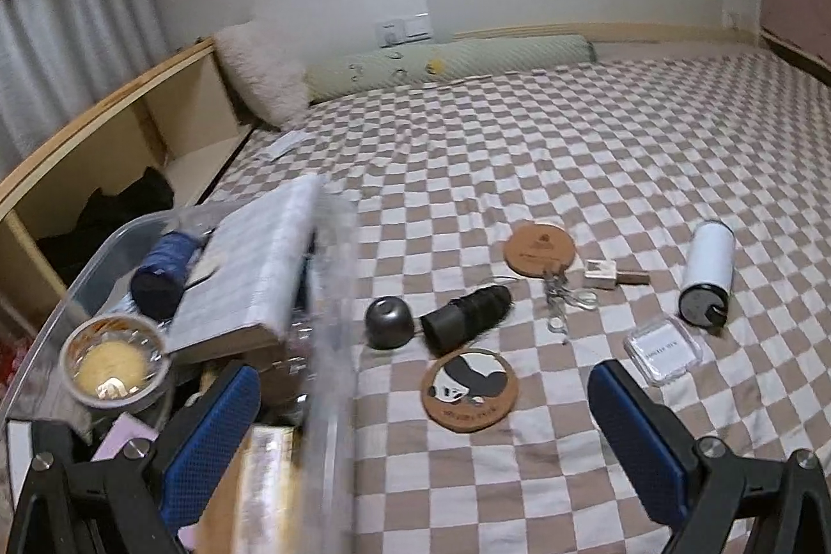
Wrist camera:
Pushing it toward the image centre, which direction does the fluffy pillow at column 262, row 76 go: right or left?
right
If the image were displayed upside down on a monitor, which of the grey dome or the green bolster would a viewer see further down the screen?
the green bolster
